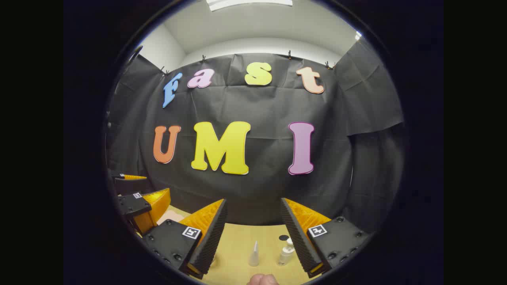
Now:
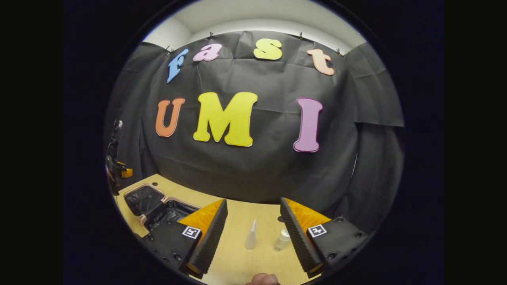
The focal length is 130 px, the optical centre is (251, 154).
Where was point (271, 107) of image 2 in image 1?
[264, 135]
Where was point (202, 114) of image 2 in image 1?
[199, 144]
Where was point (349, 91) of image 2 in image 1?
[338, 108]
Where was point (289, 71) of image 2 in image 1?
[280, 96]
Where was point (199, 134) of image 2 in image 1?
[197, 163]
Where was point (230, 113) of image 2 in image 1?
[225, 143]
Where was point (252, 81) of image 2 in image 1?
[244, 109]
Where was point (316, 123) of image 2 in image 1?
[309, 145]
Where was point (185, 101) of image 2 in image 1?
[181, 129]
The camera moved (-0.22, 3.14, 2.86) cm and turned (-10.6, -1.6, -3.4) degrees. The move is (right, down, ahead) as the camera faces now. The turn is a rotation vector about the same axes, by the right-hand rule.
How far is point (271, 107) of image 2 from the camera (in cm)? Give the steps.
Match in image 1: (264, 135)
Lens distortion: too large to triangulate
Depth by eye ≈ 65.2 cm
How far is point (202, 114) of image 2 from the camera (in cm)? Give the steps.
Match in image 1: (199, 144)
Lens distortion: too large to triangulate
Depth by eye ≈ 69.1 cm
